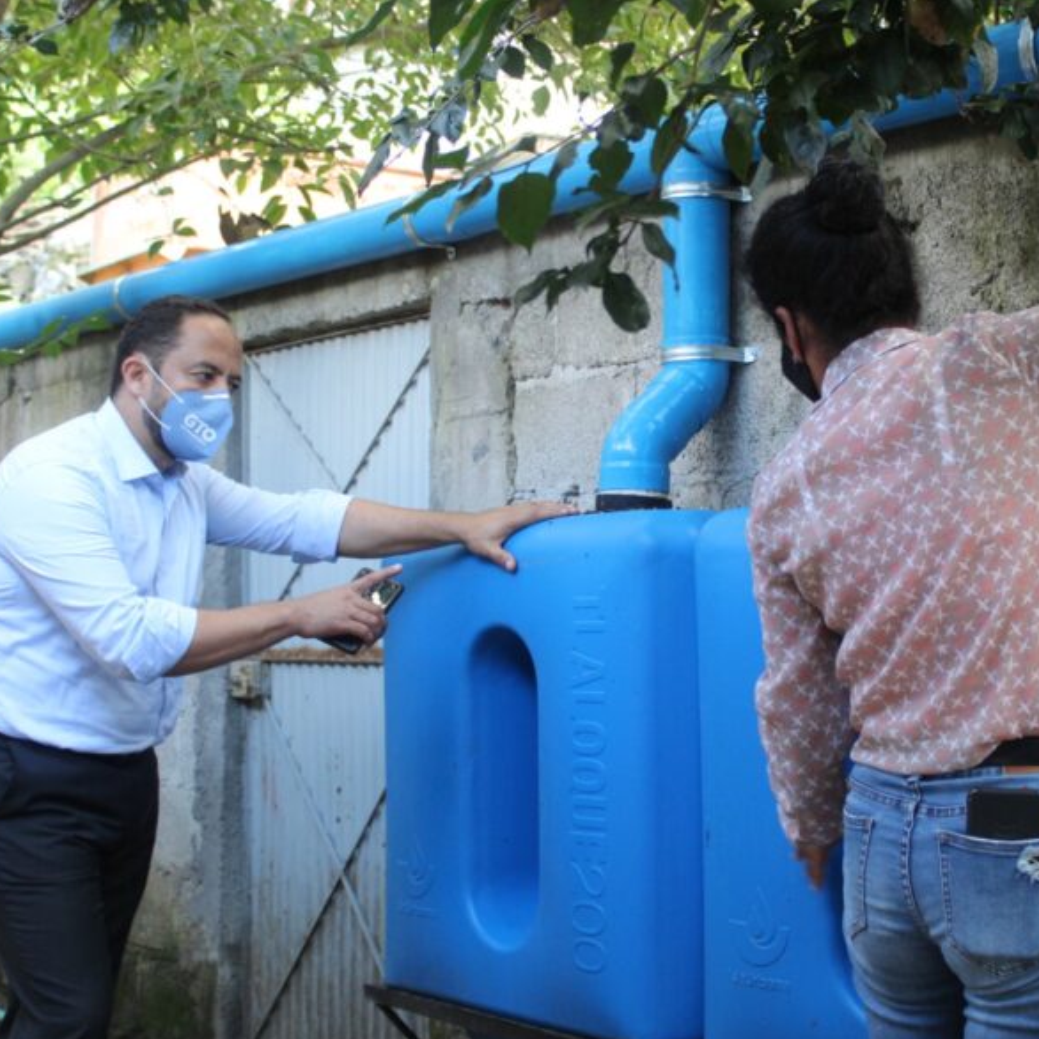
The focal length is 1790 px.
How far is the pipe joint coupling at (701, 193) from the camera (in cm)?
343.9
